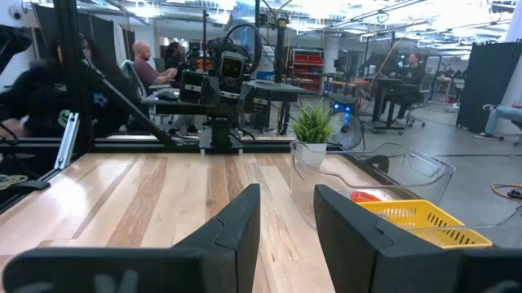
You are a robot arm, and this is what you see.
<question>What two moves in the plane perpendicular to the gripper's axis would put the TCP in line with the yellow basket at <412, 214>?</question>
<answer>22.4 centimetres to the right, 18.7 centimetres down</answer>
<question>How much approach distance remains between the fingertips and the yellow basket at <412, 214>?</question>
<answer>25.4 centimetres</answer>
